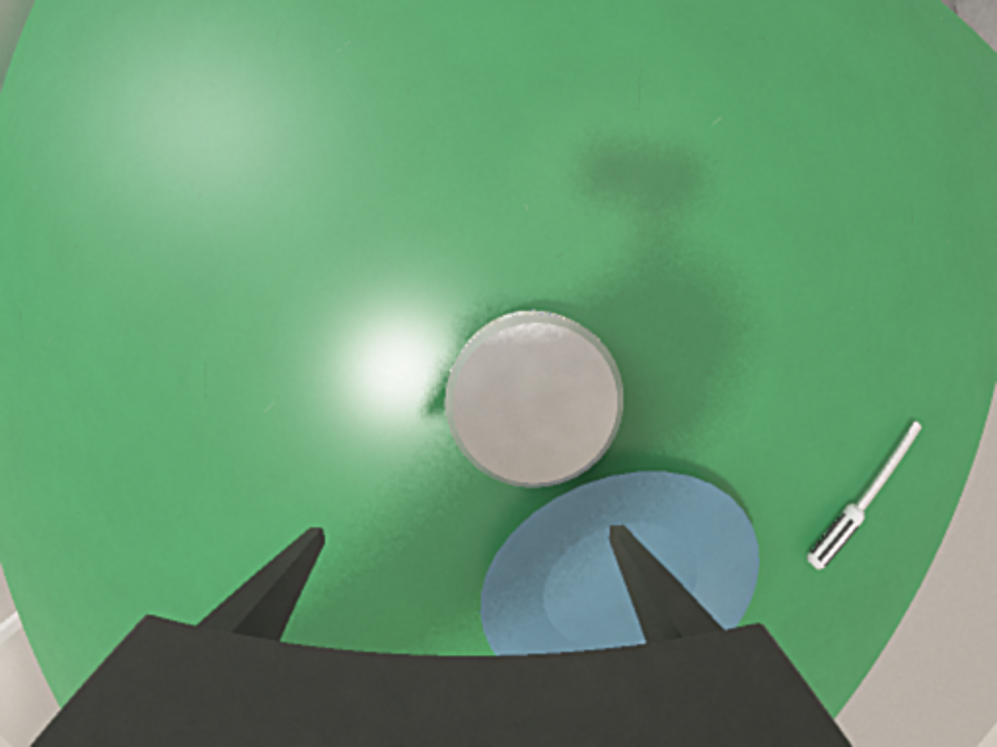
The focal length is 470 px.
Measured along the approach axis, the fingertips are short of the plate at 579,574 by 0.10 m.
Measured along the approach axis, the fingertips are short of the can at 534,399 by 0.07 m.
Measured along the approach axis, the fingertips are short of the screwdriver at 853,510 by 0.09 m.
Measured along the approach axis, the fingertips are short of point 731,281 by 0.10 m.
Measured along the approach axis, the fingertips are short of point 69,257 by 0.11 m.
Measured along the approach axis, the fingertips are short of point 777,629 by 0.10 m.
